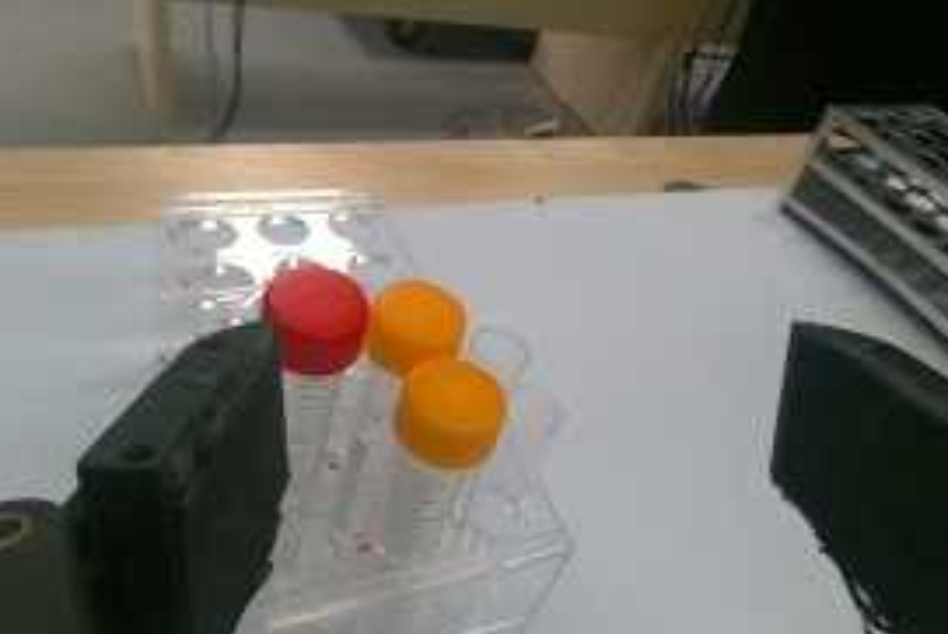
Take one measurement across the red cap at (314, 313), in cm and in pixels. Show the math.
Real size ≈ 2.1 cm
Edge pixels: (314, 267), (314, 373)
Apparent size = 373 − 267 = 106 px
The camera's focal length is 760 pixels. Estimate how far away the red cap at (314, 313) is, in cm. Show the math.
Distance = focal length × real size / apparent size = 760 × 2.1 / 106 = 15.1 cm
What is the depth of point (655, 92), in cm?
185.4
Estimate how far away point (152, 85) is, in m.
1.56
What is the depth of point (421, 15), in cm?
154.1
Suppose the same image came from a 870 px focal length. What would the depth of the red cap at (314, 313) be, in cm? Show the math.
Distance = focal length × real size / apparent size = 870 × 2.1 / 106 = 17.2 cm
